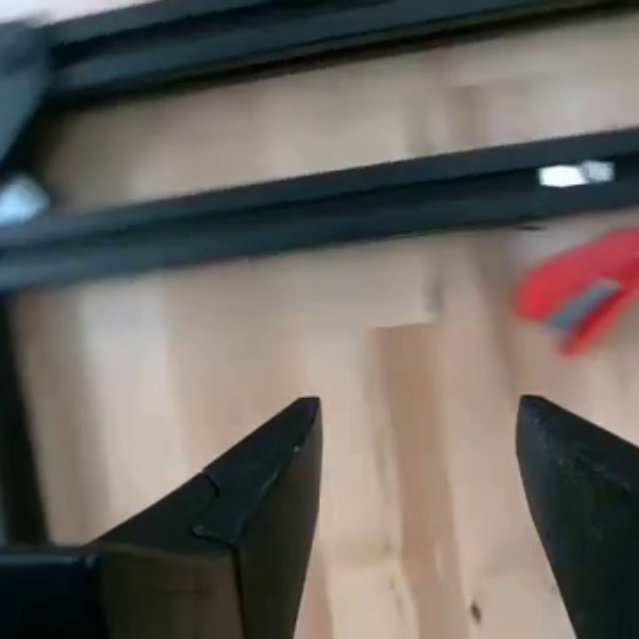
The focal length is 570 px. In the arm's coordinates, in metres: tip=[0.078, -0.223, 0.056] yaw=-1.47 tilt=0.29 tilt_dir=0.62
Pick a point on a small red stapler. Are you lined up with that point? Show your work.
Small red stapler: pixel (588, 283)
Going straight down, the gripper lands at: (440, 355)
Gap right in the picture ~ 0.041 m
Gap up in the picture ~ 0.024 m
Picture right, in the arm's axes = (cos(yaw), sin(yaw)) = (cos(-1.47), sin(-1.47)) = (0.101, -0.995)
Picture up, in the arm's axes = (-sin(yaw), cos(yaw)) = (0.995, 0.101)
Move = gap right * picture right + gap up * picture up = 0.041 * (0.101, -0.995) + 0.024 * (0.995, 0.101) = (0.028, -0.038) m
New position = tip + move = (0.078, -0.223) + (0.028, -0.038) = (0.106, -0.261) m
Length of the move = sqrt(0.028**2 + (-0.038)**2) = 0.047 m
Lined up (within 0.02 m)? 0.047 >= 0.02, so no
